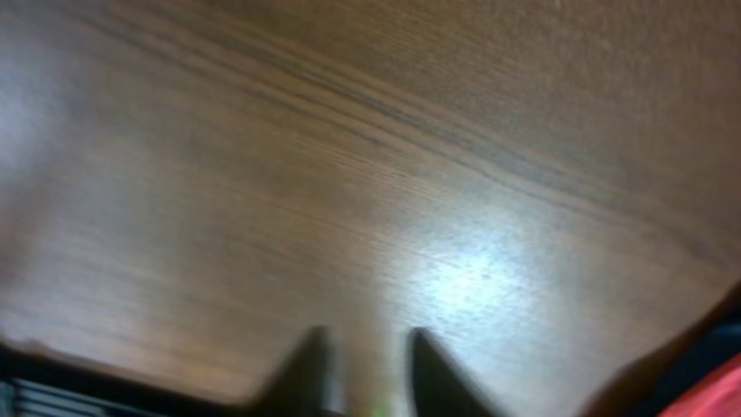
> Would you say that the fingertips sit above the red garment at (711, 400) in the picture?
Yes.
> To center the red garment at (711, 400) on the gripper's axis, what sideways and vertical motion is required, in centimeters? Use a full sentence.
To line the gripper up with the red garment at (711, 400) in its own frame, it should move 26.2 cm to the right and 18.1 cm down.
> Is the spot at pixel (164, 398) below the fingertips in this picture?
Yes.
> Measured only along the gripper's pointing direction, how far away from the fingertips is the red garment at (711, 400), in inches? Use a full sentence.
Along the tool axis, the red garment at (711, 400) sits beyond the tool tip by 5.1 in.
